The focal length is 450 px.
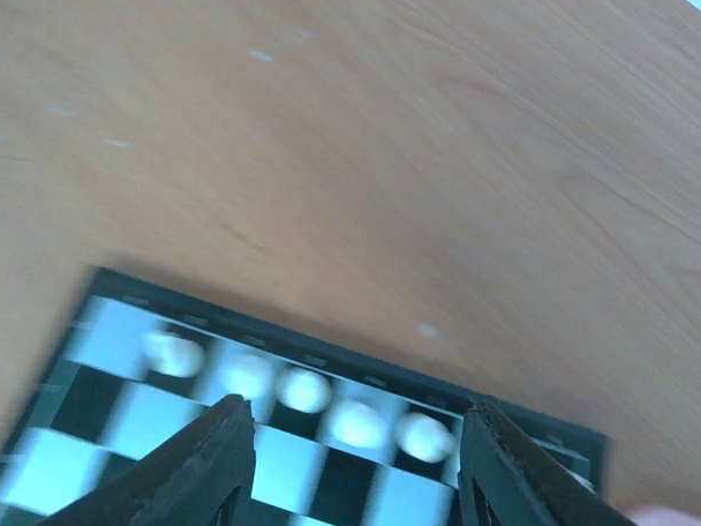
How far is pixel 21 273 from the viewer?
9.49 inches

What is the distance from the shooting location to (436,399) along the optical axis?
0.735ft

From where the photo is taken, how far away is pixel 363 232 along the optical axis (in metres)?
0.265

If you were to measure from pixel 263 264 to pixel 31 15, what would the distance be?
0.738 ft

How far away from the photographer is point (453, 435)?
0.219 meters

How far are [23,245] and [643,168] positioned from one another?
38.0cm

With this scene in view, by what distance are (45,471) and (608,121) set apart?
1.244ft

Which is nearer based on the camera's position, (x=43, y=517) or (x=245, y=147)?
(x=43, y=517)

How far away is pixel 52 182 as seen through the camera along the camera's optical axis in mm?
258

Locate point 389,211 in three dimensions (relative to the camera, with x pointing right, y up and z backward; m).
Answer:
(0.023, 0.031, -0.271)

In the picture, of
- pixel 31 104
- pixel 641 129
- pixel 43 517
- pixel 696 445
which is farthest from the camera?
pixel 641 129

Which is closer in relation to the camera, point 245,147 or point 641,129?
point 245,147

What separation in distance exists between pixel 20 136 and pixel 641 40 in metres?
0.423

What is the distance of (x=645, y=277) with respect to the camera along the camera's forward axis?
0.272 m

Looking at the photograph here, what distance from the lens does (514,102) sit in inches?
11.88

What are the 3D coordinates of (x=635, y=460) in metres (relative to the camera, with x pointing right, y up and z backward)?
(0.155, -0.107, -0.240)

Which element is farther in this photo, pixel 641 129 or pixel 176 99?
pixel 641 129

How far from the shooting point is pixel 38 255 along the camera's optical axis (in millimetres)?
245

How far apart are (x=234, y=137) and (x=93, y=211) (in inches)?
3.56

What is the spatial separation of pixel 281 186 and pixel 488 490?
22.1 centimetres

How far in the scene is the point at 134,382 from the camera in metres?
0.215

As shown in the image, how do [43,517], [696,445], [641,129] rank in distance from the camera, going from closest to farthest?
[43,517], [696,445], [641,129]

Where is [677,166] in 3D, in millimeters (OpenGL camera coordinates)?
(220, 65, -298)
